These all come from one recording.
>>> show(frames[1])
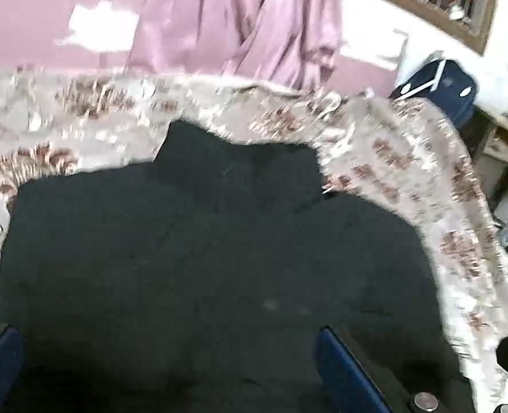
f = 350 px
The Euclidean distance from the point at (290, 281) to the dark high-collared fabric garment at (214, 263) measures 3 inches.
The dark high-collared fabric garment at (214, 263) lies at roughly 13 inches from the camera.
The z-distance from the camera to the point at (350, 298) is 14 inches.
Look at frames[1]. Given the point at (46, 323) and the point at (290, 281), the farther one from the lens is the point at (290, 281).
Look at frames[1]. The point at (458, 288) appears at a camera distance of 24 inches.
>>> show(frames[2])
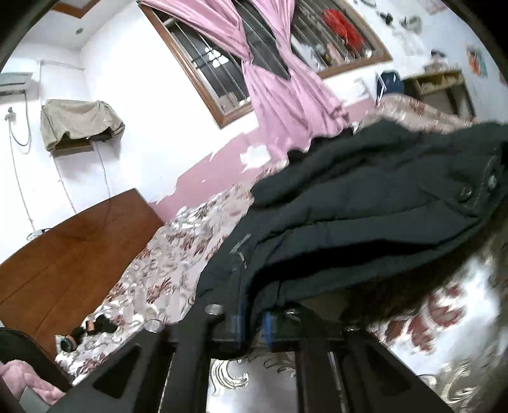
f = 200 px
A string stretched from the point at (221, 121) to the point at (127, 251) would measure 44 inches.
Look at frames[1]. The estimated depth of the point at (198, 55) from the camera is 41 inches.
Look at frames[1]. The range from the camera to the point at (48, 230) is 12 inches.
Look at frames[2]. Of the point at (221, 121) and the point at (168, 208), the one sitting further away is the point at (168, 208).
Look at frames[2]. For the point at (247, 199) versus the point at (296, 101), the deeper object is the point at (296, 101).
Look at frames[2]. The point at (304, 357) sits 2 inches from the camera.
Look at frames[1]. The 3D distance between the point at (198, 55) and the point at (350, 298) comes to 37 inches.
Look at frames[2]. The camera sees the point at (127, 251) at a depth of 42 inches.
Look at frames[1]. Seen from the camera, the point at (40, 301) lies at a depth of 9 inches.
